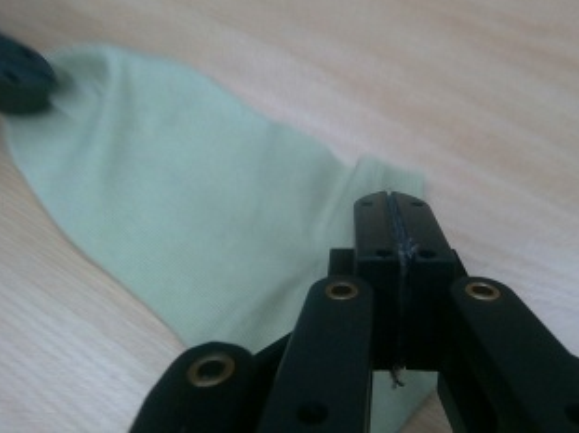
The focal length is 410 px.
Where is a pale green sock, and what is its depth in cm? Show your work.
Position in the image: (201, 197)
Endpoints: (147, 301), (240, 102)
Span in the image = sqrt((240 - 147)**2 + (301 - 102)**2) = 220 px
True span ~ 8.3 cm
Depth = focal length * true span / span in the image = 410 * 8.3 / 220 = 15.5 cm
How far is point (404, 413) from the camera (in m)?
0.094
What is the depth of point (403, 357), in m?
0.080
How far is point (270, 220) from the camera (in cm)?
14.1
